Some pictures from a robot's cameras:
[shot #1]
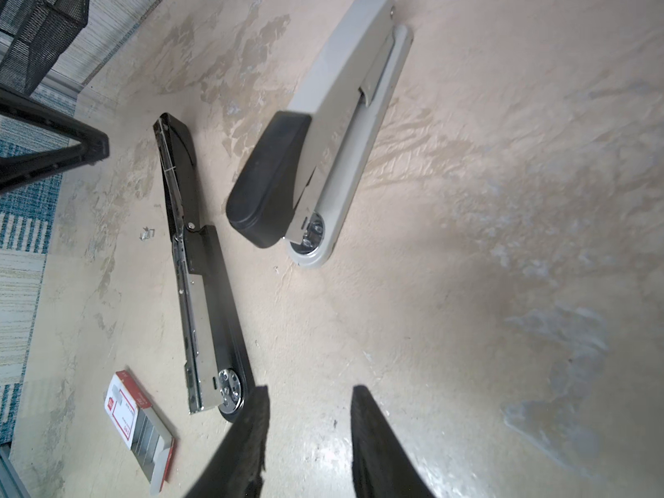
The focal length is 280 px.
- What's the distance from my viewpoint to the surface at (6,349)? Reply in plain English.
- 520mm from the camera.
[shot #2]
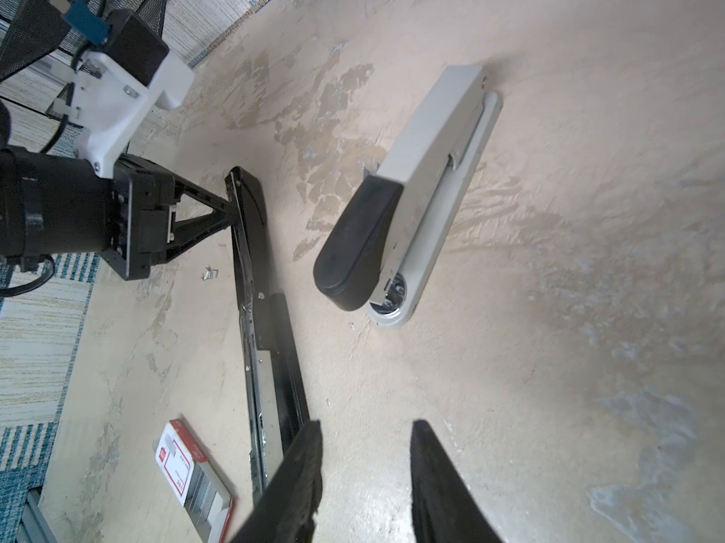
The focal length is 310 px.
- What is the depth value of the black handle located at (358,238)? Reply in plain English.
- Roughly 150mm from the viewpoint.
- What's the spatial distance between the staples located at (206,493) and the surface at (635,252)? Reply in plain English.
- The distance is about 342mm.
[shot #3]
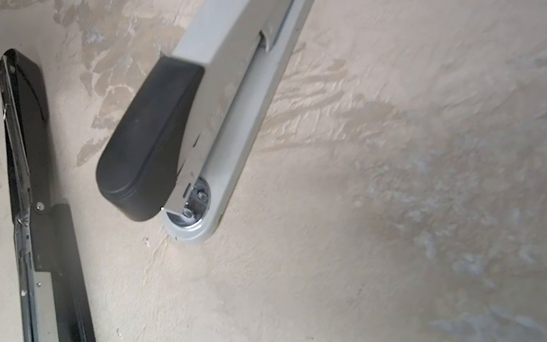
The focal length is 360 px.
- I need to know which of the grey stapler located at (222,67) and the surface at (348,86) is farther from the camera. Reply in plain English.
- It's the surface at (348,86).
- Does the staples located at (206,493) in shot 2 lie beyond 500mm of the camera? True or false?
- False
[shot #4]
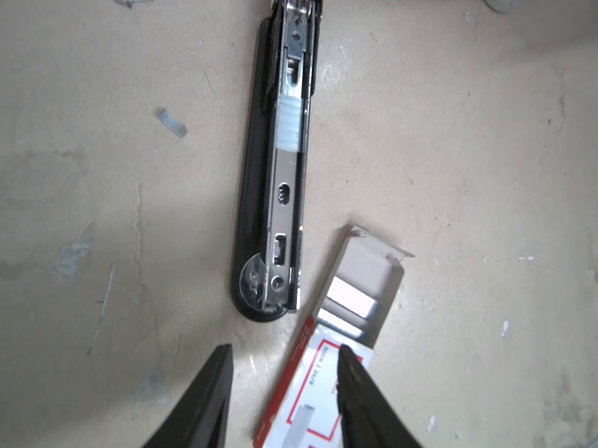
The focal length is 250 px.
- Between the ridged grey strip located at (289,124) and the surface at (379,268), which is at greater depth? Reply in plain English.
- Farther: the surface at (379,268)
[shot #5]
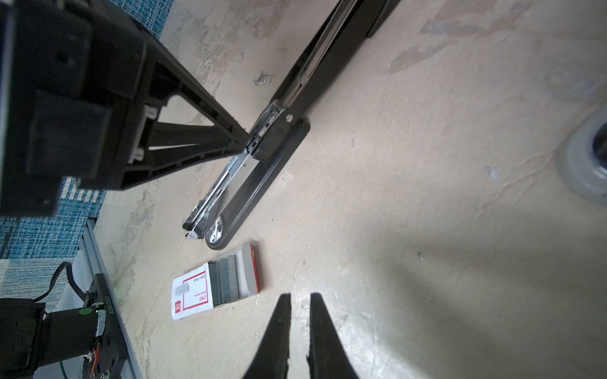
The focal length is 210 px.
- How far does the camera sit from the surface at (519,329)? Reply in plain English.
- The camera is 92mm from the surface at (519,329).
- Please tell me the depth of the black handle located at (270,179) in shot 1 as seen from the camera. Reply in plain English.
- 132mm from the camera.
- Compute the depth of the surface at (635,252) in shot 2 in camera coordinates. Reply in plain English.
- The depth is 138mm.
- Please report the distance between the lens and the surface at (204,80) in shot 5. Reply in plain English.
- It's 312mm away.
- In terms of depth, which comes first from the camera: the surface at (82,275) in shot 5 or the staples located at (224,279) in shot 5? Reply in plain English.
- The staples located at (224,279) in shot 5 is closest.
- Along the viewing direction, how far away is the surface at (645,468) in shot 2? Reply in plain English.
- 123mm, roughly.
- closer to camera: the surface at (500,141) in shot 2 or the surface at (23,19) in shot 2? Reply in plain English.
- Should be the surface at (500,141) in shot 2.
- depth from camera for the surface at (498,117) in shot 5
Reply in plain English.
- It's 110mm away.
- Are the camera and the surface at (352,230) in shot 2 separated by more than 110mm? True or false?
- True
